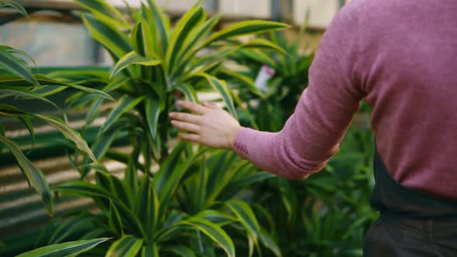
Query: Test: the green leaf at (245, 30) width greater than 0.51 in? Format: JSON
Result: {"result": true}
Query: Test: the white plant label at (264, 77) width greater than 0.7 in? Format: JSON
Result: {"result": true}
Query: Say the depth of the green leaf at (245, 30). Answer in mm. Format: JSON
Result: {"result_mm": 1984}
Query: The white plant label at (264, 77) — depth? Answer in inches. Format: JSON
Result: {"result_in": 103.2}
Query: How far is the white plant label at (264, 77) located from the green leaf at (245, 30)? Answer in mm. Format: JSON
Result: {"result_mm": 647}
